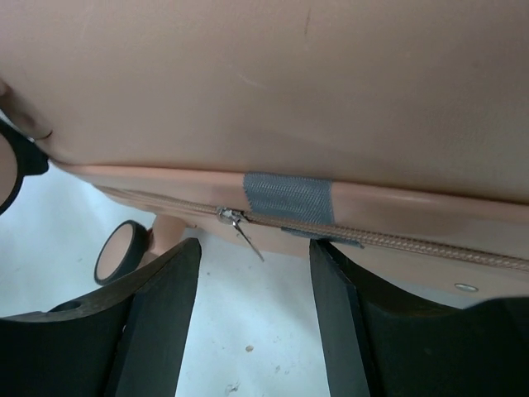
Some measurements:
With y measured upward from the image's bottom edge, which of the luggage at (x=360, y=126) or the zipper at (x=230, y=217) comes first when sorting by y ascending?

the zipper

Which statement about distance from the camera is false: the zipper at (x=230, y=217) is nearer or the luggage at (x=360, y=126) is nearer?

the zipper is nearer

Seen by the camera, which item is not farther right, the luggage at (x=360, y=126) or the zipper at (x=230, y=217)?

the zipper

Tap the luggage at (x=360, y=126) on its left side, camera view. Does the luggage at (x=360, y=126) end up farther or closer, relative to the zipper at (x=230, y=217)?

farther

